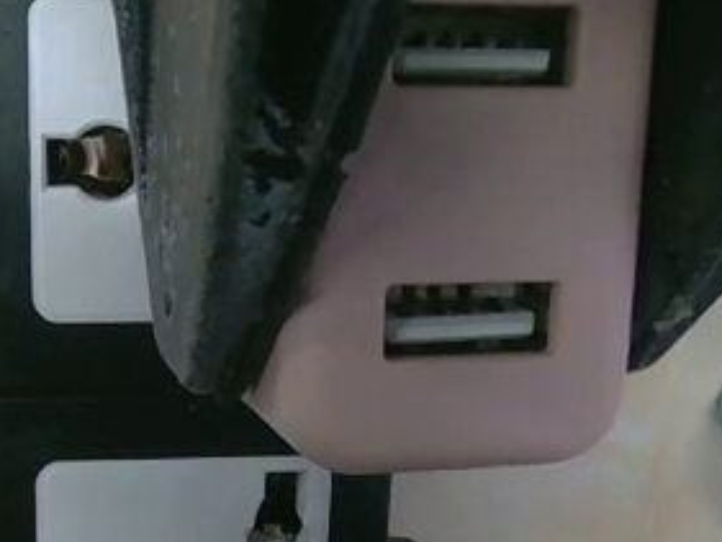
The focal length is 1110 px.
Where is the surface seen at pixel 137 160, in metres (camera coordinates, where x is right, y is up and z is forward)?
(-0.018, 0.009, 0.089)

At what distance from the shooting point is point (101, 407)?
0.120 meters

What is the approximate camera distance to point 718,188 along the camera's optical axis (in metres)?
0.076

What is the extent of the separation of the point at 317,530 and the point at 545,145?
0.220 ft

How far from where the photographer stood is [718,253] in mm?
78

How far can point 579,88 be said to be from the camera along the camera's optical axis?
3.02 inches

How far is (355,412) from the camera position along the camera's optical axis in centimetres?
7.5

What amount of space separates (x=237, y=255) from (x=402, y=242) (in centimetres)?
1.3

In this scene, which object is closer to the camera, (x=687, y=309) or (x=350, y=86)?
(x=350, y=86)

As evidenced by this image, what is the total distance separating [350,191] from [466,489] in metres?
0.108

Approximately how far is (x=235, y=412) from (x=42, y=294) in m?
0.025

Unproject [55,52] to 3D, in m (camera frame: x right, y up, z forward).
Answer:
(-0.032, 0.022, 0.115)

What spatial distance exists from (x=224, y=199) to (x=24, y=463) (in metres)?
0.068

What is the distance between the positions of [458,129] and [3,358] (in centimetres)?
6.4

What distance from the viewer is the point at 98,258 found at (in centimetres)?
11.8

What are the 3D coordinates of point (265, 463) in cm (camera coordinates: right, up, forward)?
(-1.1, -2.2, 12.6)

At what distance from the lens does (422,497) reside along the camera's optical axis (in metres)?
0.171

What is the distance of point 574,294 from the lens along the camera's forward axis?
79mm

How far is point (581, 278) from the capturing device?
7.9cm
